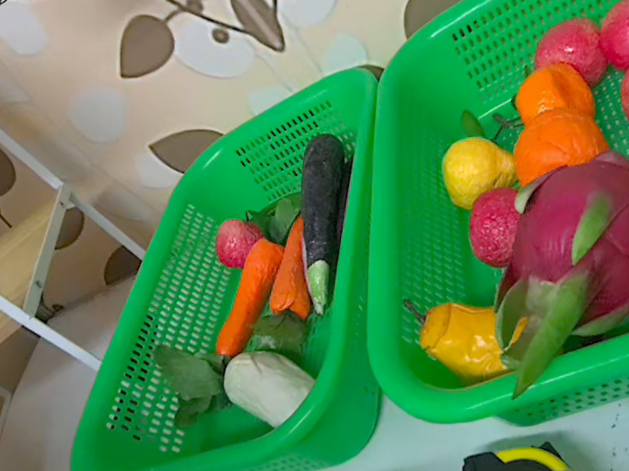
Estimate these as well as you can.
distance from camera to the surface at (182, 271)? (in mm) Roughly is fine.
645 mm
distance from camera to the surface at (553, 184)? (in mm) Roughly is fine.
347 mm
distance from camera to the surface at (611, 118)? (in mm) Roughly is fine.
468 mm
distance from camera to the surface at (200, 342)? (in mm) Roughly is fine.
620 mm
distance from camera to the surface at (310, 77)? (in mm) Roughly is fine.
671 mm
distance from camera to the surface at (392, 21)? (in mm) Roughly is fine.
615 mm
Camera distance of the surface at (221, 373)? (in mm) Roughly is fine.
575 mm
